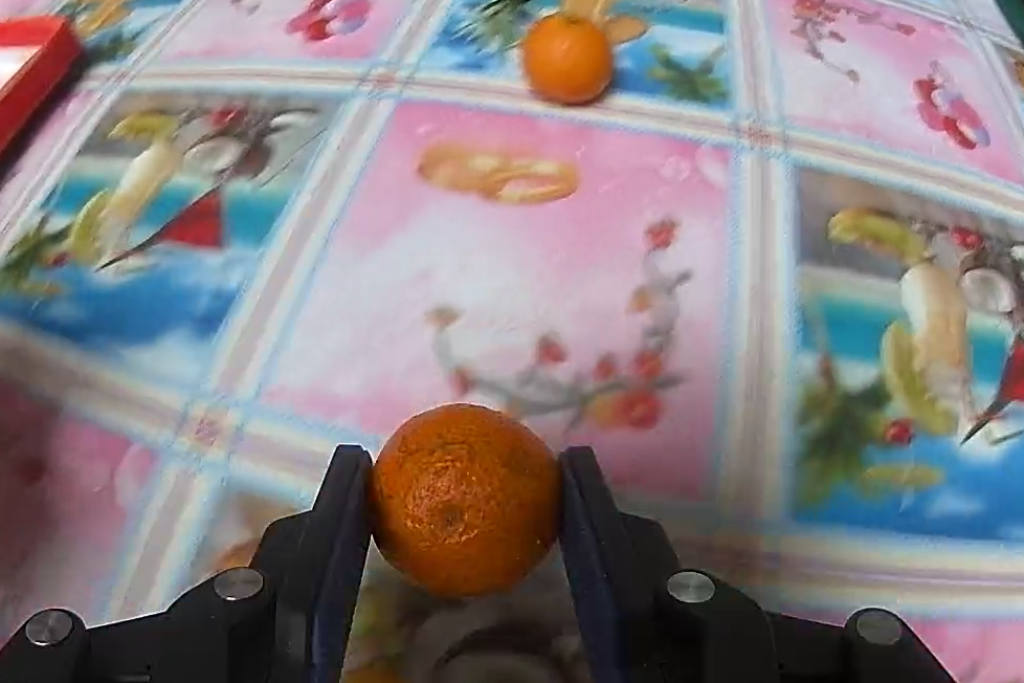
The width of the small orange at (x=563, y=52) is 3.1cm.
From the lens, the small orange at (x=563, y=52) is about 20.5cm away.
